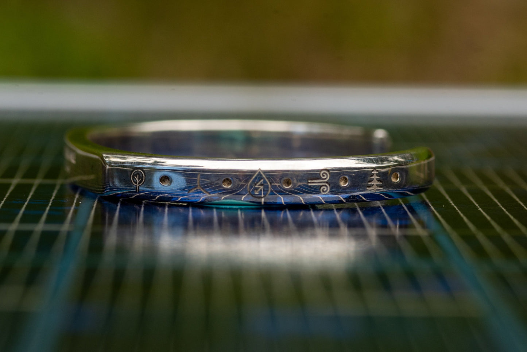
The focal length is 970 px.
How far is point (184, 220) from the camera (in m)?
0.154
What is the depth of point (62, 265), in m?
0.138
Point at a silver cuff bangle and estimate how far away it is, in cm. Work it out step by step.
Location: (243, 162)
Opposite edges: (64, 154), (433, 167)
Apparent size = √((433 − 64)² + (167 − 154)²) = 369 px
True size ≈ 6.2 cm
Distance from the camera = focal length × true size / apparent size = 970 × 6.2 / 369 = 16.3 cm
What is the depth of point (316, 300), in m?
0.131
